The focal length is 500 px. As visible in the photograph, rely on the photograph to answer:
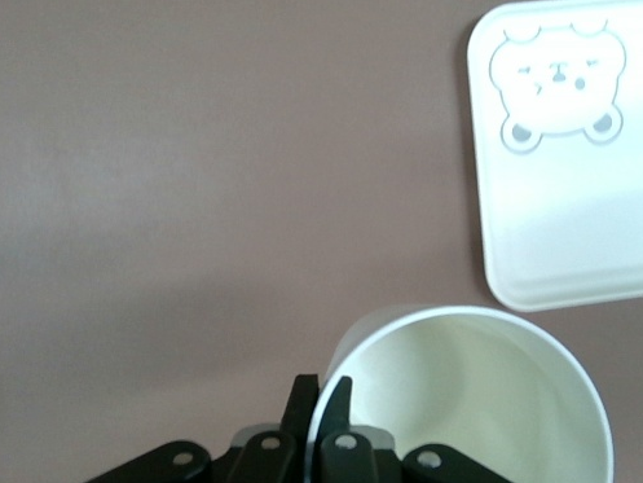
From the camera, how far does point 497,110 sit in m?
0.356

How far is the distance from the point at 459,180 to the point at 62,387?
0.340 meters

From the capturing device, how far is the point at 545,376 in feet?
0.542

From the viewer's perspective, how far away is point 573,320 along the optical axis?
1.249 ft

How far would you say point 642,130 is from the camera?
35.7cm

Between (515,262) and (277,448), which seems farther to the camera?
(515,262)

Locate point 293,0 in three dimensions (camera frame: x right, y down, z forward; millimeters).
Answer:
(-20, -169, 350)

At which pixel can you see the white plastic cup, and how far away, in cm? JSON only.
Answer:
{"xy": [478, 413], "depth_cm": 19.4}

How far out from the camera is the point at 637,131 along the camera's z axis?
35.7cm

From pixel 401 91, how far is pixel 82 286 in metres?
0.276

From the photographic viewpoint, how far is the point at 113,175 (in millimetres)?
370

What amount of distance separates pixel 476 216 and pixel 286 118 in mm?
158

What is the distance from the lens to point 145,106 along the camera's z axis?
362mm

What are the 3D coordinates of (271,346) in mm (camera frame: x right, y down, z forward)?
(-38, 80, 387)

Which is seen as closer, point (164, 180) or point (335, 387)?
point (335, 387)

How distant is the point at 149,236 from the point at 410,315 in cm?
27.6

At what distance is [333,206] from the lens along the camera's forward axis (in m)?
0.371
